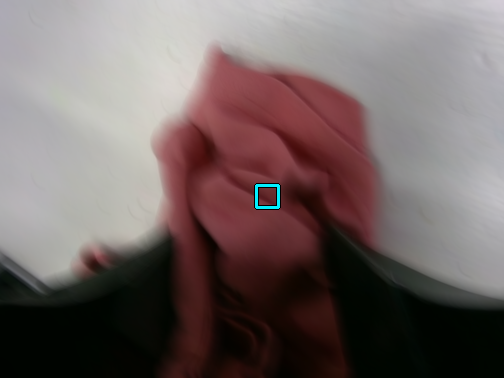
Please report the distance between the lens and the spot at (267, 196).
approximately 12.4 cm
